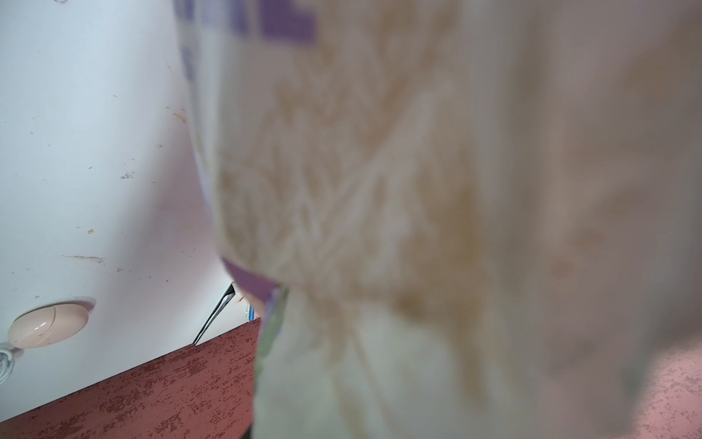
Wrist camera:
**Question:** Is the surface at (91, 128) further away from the camera than the surface at (204, 308)? (yes/no)
**Answer:** No.

**Question:** Of the two, the surface at (82, 385) and the surface at (136, 52), which is closest to the camera?
**Answer:** The surface at (136, 52).

**Question:** Find the depth of the surface at (169, 233).
**Answer:** 25.3 cm.

